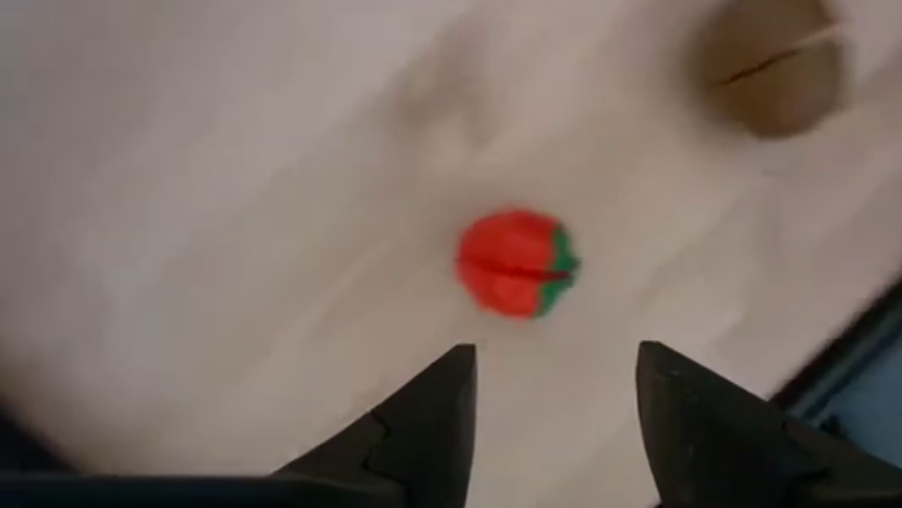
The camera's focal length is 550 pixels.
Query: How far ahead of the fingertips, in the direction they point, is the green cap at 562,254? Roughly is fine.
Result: 9 cm.
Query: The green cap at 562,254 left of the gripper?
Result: nope
